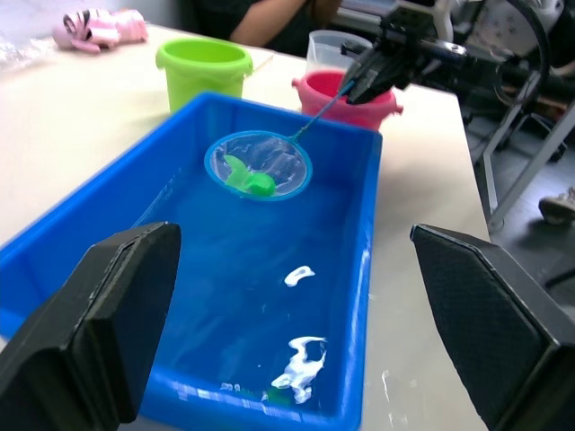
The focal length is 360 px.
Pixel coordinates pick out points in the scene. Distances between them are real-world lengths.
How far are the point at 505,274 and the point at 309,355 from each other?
0.190 meters

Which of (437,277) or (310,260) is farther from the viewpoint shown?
(310,260)

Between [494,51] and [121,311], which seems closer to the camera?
[121,311]

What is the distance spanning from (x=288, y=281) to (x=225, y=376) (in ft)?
0.290

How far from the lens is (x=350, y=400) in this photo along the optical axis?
0.155 meters

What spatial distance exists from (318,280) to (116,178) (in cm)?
17.2

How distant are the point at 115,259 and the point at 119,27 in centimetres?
79.7

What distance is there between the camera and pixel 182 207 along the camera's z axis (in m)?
0.329

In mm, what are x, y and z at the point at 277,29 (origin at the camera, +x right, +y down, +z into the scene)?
(-18, -488, 919)

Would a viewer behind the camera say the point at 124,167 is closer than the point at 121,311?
No

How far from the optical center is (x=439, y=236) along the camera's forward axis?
0.283 ft

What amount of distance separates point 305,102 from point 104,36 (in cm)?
50.4

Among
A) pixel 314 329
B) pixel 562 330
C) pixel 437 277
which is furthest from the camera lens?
pixel 314 329

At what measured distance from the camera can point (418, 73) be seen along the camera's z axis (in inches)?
12.66

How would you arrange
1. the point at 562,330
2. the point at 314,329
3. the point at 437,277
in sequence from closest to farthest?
the point at 562,330
the point at 437,277
the point at 314,329

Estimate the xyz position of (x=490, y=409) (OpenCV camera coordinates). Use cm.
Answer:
(4.0, 3.8, 6.8)

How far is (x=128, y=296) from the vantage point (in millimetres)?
63

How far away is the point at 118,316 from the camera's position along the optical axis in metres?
0.060

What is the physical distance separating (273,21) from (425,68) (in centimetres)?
71.0

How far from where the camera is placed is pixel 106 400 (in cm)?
6.3

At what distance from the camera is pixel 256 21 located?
91.0 centimetres

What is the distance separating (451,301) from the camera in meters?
0.080

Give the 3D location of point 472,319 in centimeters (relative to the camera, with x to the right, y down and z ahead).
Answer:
(3.9, 2.1, 7.2)
